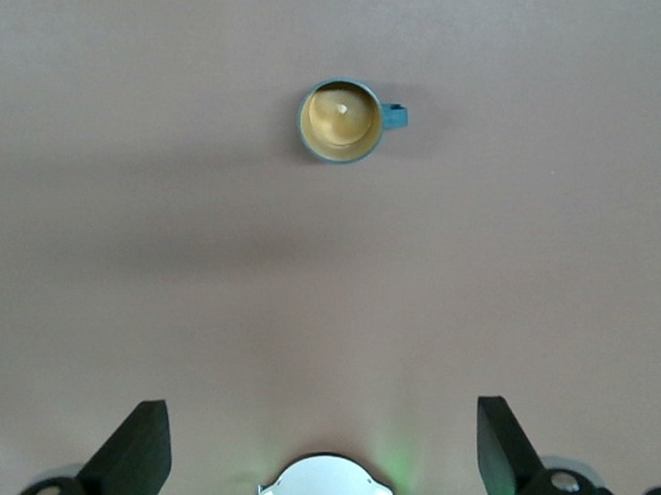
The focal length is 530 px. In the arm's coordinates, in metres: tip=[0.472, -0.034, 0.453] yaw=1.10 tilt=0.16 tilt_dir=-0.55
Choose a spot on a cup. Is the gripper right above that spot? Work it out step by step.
Cup: at (343, 121)
Where the gripper would land: (348, 162)
Gap right in the image ≈ -0.005 m
Gap up in the image ≈ 0.048 m
Image right, in the arm's axes = (cos(yaw), sin(yaw)) = (cos(1.10), sin(1.10)) = (0.454, 0.891)
Image up, in the arm's axes = (-sin(yaw), cos(yaw)) = (-0.891, 0.454)
Move = gap right × image right + gap up × image up = -0.005 × (0.454, 0.891) + 0.048 × (-0.891, 0.454) = (-0.045, 0.017) m
Target = tip + move = (0.472, -0.034) + (-0.045, 0.017) = (0.427, -0.017) m
Distance to move = √((-0.045)² + 0.017²) = 0.048 m
Lined up (within 0.02 m)? 0.048 ≥ 0.02, so no
